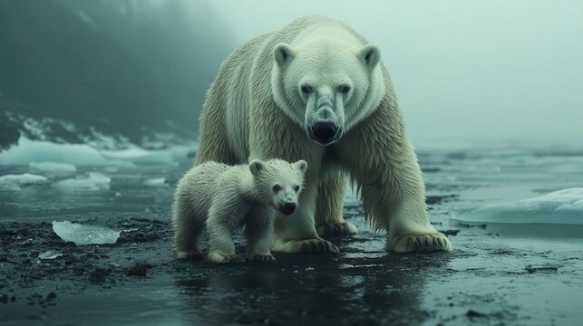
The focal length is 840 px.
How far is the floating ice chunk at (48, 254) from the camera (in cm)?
533.8
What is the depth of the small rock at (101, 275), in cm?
457.0
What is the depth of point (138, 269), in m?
4.719
